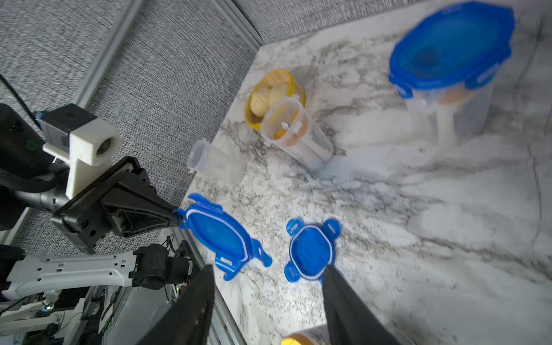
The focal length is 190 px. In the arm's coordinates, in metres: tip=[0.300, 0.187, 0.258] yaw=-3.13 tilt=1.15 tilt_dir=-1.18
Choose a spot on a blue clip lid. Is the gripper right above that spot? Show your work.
Blue clip lid: pixel (455, 49)
Where the gripper would land: (387, 287)
Offset right in the image: about 0.137 m
Offset up in the image: about 0.178 m
Image right, in the arm's axes = (cos(yaw), sin(yaw)) = (cos(-3.13), sin(-3.13)) = (-1.000, -0.012)
Image up, in the arm's axes = (-sin(yaw), cos(yaw)) = (0.012, -1.000)
Move = offset right * image right + offset up * image up = 0.137 * (-1.000, -0.012) + 0.178 * (0.012, -1.000) = (-0.135, -0.180) m
Goal = tip + move = (0.300, 0.187) + (-0.135, -0.180) = (0.165, 0.007) m
Distance to move = sqrt((-0.135)^2 + (-0.180)^2) = 0.225 m
Lined up (within 0.02 m)? 0.225 >= 0.02, so no
